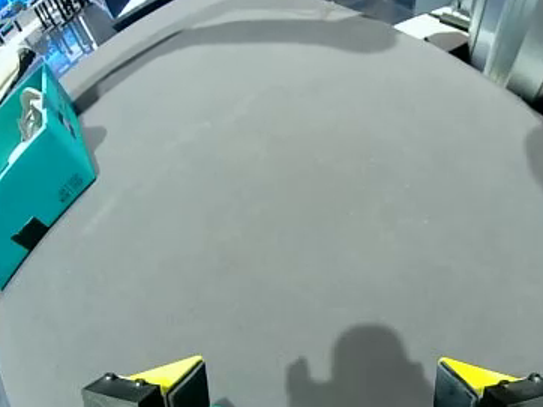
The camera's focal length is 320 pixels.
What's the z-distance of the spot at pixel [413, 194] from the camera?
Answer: Roughly 13.4 inches.
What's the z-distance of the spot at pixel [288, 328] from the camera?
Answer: Roughly 11.6 inches.
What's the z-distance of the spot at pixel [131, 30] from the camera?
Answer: Roughly 32.3 inches.
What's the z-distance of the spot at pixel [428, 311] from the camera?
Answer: Roughly 10.7 inches.
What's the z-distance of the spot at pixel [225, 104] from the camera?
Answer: Roughly 19.2 inches.
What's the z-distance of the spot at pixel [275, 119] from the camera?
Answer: Roughly 17.6 inches.
